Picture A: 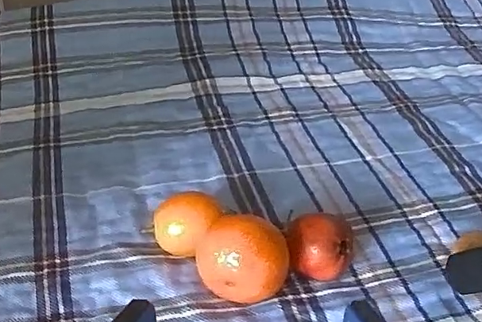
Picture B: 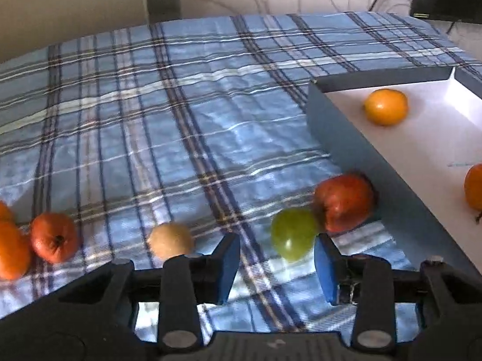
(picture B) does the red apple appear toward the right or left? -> right
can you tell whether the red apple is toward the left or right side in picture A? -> right
